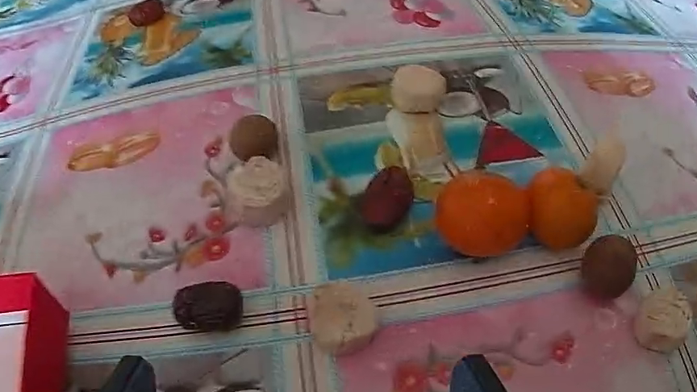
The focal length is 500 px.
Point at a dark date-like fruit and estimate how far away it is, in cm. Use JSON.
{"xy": [208, 306], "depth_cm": 17.2}
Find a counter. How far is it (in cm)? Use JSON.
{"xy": [548, 20], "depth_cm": 27.7}
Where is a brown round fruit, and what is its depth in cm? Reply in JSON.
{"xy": [609, 266], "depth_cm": 15.4}
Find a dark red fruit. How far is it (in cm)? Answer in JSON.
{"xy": [387, 199], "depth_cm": 18.8}
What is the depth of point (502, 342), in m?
0.162
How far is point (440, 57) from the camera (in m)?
0.259
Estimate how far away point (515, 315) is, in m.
0.167
